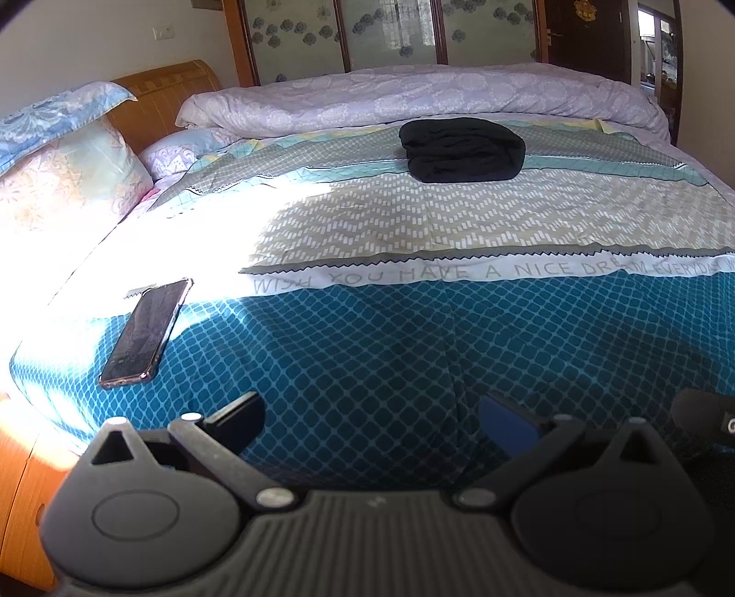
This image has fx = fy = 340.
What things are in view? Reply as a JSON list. ["bed", "patterned bedspread", "smartphone", "folded black cloth", "pillows", "lilac quilt", "wooden headboard", "wardrobe", "door", "gripper"]
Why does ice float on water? Ice is less dense than liquid water because its molecules spread out into an open crystal structure when it freezes.
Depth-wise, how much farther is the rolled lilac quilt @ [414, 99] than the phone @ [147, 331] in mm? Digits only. 655
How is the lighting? Bright and overexposed on the left
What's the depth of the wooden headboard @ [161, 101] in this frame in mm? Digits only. 1125
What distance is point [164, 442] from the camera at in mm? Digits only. 80
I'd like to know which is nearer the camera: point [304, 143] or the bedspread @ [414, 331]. bedspread @ [414, 331]
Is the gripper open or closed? It's open.
